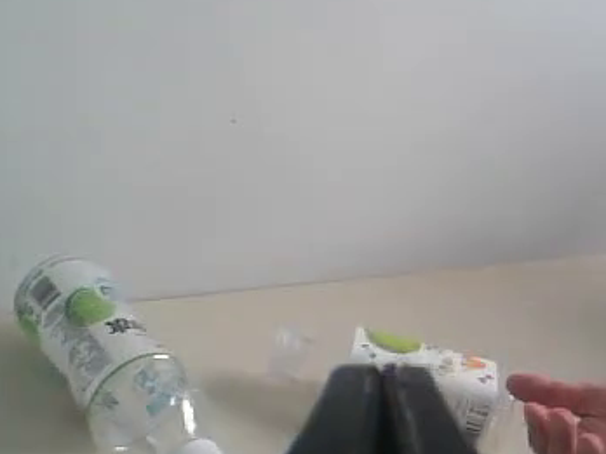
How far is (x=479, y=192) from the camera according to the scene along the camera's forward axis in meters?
0.866

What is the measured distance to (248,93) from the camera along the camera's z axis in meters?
0.688

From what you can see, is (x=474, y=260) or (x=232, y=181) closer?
(x=232, y=181)

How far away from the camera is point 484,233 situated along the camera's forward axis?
90.4cm

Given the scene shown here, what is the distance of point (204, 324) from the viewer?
73.0 cm

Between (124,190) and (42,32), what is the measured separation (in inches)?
5.53

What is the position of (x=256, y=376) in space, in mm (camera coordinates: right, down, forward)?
(-35, 116, 676)

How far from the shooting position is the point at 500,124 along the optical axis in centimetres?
82.9

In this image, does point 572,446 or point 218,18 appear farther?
point 218,18

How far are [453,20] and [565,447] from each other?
408 millimetres

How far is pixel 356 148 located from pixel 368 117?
0.031m

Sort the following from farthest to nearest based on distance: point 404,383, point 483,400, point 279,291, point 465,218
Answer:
1. point 465,218
2. point 279,291
3. point 483,400
4. point 404,383

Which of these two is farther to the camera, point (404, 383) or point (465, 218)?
point (465, 218)

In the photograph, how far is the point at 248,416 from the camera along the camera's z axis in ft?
2.071

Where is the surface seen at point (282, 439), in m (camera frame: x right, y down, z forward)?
(-0.014, 0.150, 0.617)

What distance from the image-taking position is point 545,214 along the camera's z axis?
934mm

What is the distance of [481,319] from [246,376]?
26.5 centimetres

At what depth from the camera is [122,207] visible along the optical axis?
69.1 cm

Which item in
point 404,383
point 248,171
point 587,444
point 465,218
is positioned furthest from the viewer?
point 465,218

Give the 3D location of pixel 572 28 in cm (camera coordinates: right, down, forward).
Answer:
(26.0, -19.2, 80.6)

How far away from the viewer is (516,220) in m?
0.916

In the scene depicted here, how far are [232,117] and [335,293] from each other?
21.4 cm

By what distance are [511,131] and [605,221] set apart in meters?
0.228
